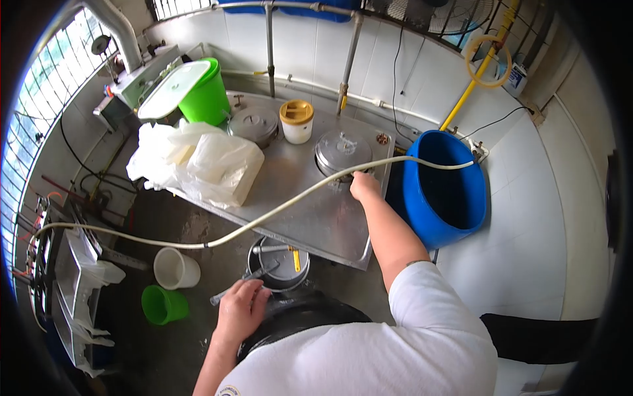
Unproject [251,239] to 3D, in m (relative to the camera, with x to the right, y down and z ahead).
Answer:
(-0.464, 0.294, 1.504)

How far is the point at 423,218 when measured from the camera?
0.783 metres

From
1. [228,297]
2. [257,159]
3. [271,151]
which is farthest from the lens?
[271,151]

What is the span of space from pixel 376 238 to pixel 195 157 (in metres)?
0.671

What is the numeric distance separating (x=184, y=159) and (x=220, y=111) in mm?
282

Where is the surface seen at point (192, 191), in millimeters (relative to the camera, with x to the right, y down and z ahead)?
(-416, -35, 622)

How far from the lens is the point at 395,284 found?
30.6 cm

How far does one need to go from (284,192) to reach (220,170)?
273 millimetres

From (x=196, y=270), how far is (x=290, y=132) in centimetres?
121.8

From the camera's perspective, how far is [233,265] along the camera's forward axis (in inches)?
58.58

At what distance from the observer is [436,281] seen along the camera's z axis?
0.258 metres

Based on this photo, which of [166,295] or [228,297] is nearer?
[228,297]

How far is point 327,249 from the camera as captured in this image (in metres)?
0.732

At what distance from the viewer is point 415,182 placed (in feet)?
2.580

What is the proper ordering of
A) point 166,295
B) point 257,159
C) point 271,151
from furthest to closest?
point 166,295
point 271,151
point 257,159

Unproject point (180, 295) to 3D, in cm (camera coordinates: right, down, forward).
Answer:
(-99.1, 70.9, 117.7)

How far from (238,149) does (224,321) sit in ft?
2.008

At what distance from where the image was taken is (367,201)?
1.799 ft

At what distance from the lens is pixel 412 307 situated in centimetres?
23.9

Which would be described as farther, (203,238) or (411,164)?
(203,238)

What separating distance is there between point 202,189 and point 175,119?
0.874 m

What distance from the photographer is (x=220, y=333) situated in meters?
0.300

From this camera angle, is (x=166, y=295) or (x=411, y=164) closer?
(x=411, y=164)
